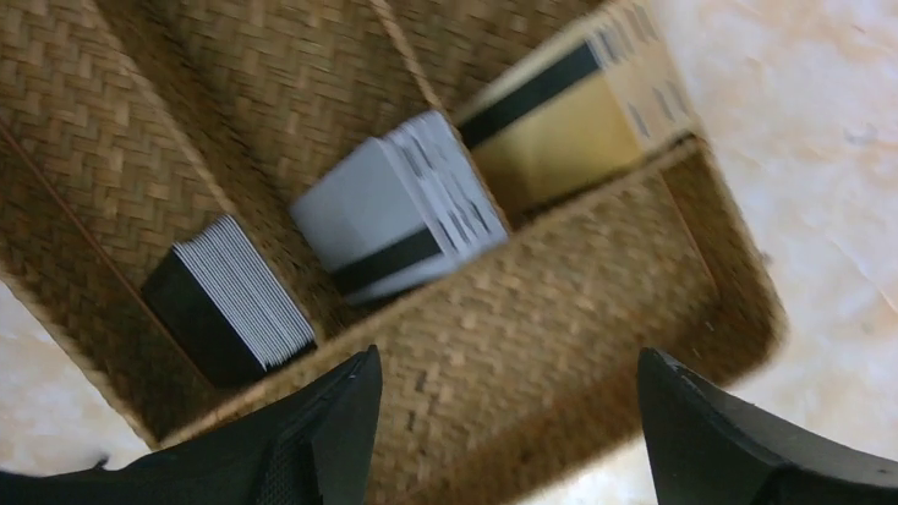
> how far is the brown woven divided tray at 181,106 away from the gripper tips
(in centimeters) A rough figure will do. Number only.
17
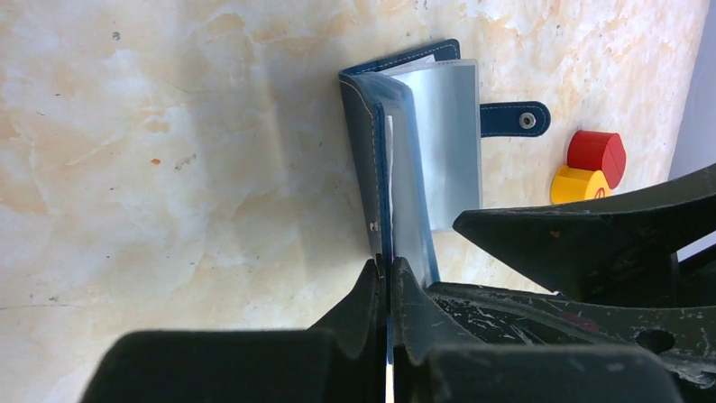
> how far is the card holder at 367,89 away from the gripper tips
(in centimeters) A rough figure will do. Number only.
7
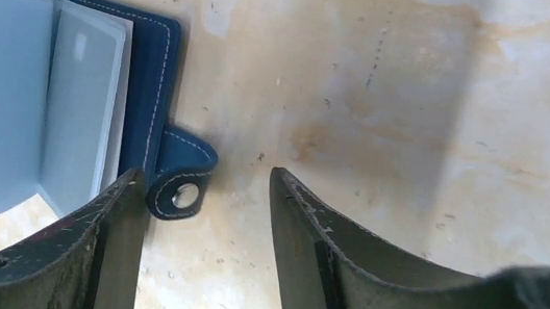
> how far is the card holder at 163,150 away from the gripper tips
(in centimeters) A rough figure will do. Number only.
4
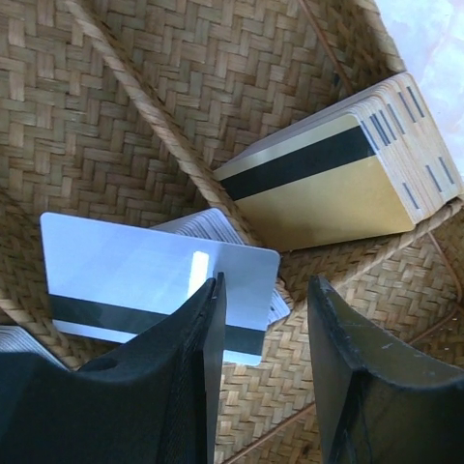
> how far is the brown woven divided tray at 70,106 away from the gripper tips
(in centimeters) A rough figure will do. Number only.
13
